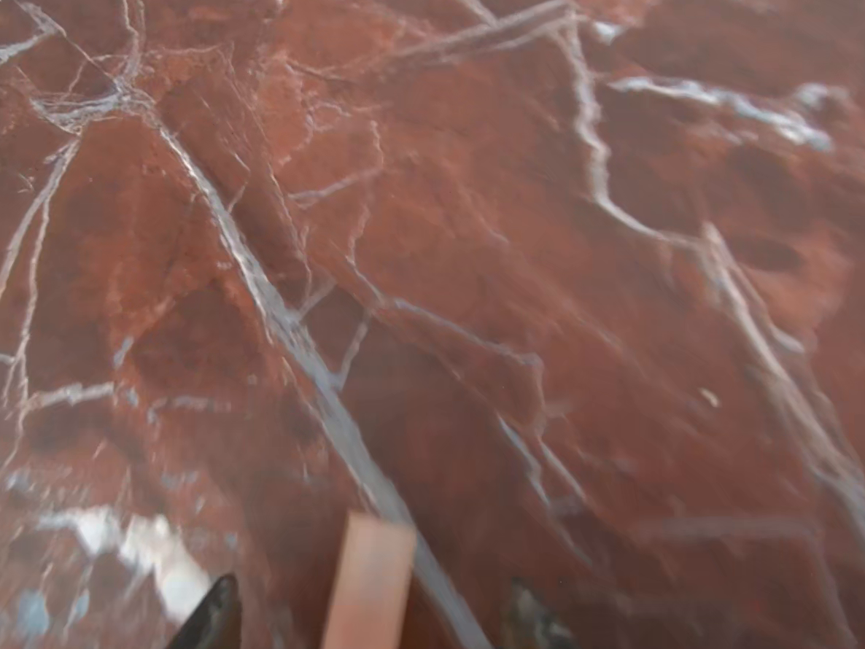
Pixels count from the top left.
How far do the arm's fingertips sit from the peach pen cap at (365, 626)? Tell me briefly. Answer: About 16 millimeters.
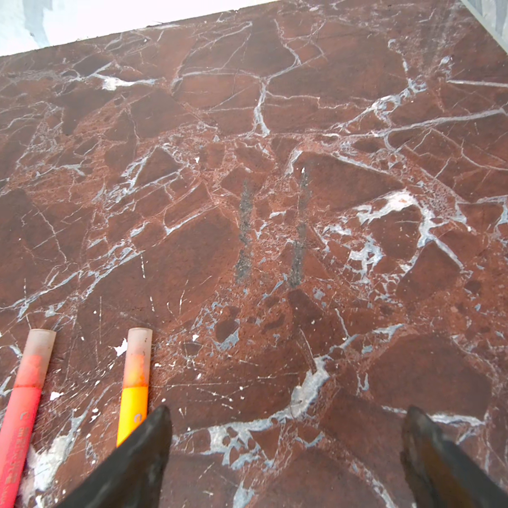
How far do the arm's fingertips sit from the pen caps at (139, 347)? Tell me briefly. Answer: About 136 millimeters.
